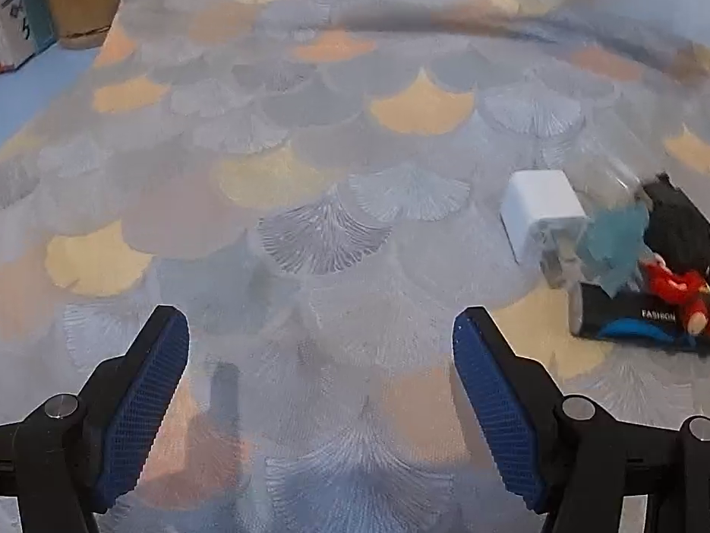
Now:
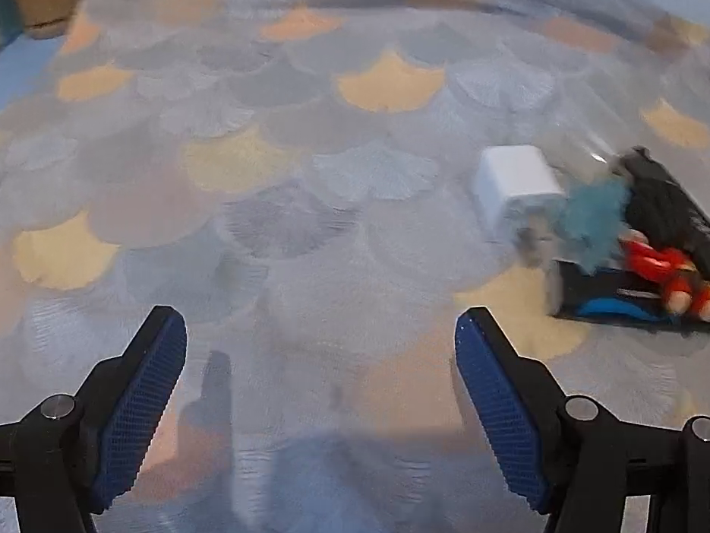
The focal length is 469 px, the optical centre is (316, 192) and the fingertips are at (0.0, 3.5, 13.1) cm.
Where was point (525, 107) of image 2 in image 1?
[553, 133]
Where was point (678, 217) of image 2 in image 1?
[698, 241]
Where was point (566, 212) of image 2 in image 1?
[589, 235]
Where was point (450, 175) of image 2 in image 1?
[478, 198]
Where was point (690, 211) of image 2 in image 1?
[709, 236]
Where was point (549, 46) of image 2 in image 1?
[576, 73]
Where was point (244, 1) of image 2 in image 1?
[279, 22]
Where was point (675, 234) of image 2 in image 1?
[694, 258]
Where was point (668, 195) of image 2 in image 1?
[688, 220]
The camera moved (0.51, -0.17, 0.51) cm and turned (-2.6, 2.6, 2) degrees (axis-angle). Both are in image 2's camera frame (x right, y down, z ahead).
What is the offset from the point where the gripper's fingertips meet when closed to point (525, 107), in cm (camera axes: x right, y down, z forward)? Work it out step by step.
Match in image 1: (553, 133)
Lens distortion: too large to triangulate
Depth by eye: about 22.4 cm
Right of the camera: about 10.9 cm
Down from the camera: about -4.4 cm
From the fingertips = (right, down, depth) - fingertips = (10.9, -4.4, 22.4) - (0.0, 3.5, 13.1) = (10.9, -7.9, 9.3) cm
Between the fingers? no
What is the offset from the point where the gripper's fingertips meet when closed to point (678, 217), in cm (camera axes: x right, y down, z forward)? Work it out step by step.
Match in image 1: (698, 241)
Lens distortion: too large to triangulate
Depth by eye: about 14.5 cm
Right of the camera: about 14.4 cm
Down from the camera: about 1.0 cm
From the fingertips = (right, down, depth) - fingertips = (14.4, 1.0, 14.5) - (0.0, 3.5, 13.1) = (14.4, -2.5, 1.4) cm
Between the fingers? no
